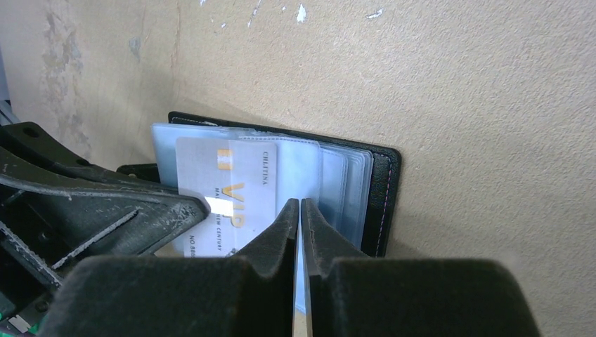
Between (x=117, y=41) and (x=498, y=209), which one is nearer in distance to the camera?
(x=498, y=209)

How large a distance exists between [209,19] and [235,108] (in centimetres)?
5.3

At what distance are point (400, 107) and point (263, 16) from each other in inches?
3.32

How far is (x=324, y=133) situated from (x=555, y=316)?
0.379 ft

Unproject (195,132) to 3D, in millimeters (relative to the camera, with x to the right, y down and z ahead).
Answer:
(-59, -23, 166)

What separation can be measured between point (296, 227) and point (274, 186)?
0.179ft

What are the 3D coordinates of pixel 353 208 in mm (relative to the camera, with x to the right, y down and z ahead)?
(22, 16, 138)

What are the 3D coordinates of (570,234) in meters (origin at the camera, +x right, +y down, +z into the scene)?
(0.090, 0.020, 0.102)

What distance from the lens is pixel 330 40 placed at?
0.135 meters

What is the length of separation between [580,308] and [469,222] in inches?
1.73

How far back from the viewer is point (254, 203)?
0.164 meters

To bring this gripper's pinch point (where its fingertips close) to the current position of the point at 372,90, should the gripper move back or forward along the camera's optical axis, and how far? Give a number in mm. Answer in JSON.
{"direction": "back", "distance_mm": 20}

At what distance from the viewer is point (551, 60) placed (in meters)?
0.094

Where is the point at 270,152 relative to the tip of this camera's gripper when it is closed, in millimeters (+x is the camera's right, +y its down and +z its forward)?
(-15, -26, 4)

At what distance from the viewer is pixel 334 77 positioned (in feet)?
0.454

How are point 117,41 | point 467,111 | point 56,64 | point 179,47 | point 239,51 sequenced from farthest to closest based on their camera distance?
point 56,64
point 117,41
point 179,47
point 239,51
point 467,111

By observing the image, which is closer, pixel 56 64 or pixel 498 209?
pixel 498 209

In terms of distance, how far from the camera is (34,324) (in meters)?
0.146

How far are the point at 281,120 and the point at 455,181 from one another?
0.291ft

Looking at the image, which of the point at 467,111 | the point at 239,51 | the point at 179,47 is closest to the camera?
the point at 467,111

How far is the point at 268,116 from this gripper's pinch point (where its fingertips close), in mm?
52

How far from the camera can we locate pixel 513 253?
11.3cm

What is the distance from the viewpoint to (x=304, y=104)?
0.151 metres

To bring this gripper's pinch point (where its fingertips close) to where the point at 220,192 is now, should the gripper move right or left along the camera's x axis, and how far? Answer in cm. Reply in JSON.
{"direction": "left", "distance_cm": 4.4}

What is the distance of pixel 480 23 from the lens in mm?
102

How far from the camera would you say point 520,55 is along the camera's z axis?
0.098 metres

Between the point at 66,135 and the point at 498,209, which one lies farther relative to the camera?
the point at 66,135
